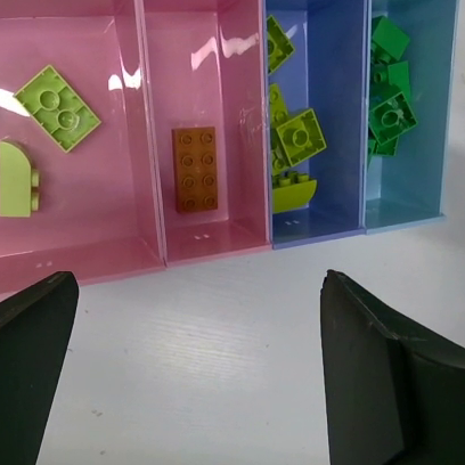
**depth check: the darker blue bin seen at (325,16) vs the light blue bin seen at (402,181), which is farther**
the light blue bin

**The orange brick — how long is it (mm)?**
64mm

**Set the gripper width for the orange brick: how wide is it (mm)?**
32mm

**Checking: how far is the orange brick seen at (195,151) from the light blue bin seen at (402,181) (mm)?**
180mm

